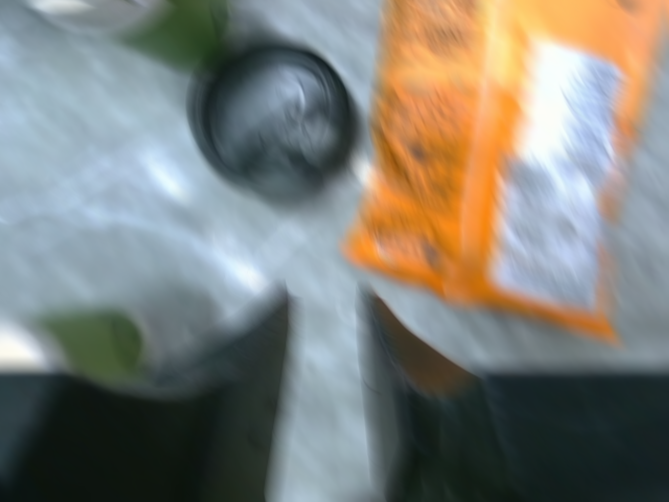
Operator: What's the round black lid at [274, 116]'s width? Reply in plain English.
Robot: In reality, the round black lid at [274, 116] is 0.100 meters wide.
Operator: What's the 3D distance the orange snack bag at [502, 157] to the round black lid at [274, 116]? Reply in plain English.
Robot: The real-world distance between the orange snack bag at [502, 157] and the round black lid at [274, 116] is approximately 0.142 meters.
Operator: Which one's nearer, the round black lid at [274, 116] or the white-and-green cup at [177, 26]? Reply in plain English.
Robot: Between the white-and-green cup at [177, 26] and the round black lid at [274, 116], the nearer to the camera turns out to be the white-and-green cup.
